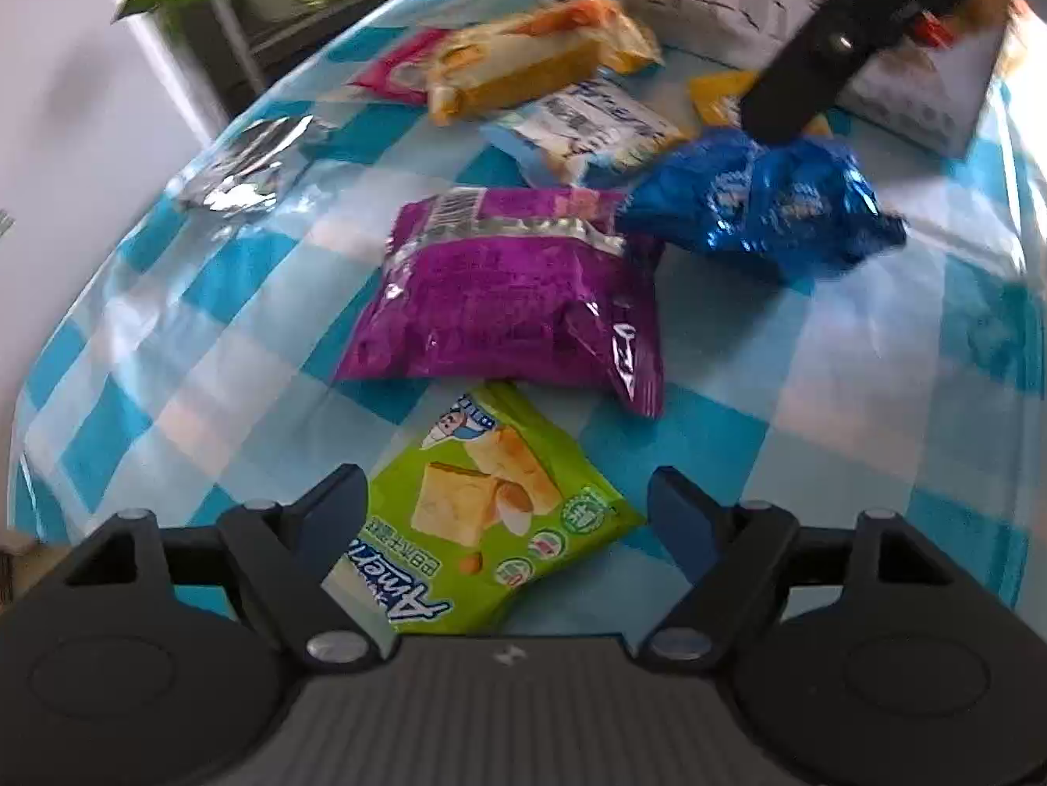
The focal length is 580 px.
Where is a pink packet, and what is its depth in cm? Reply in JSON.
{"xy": [517, 283], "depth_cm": 18.1}
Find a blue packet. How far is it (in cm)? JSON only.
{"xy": [799, 206], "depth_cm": 15.7}
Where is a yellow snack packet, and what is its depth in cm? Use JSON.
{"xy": [509, 62], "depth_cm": 25.9}
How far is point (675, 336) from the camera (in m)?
0.199
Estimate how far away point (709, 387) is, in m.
0.186
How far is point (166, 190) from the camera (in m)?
0.345
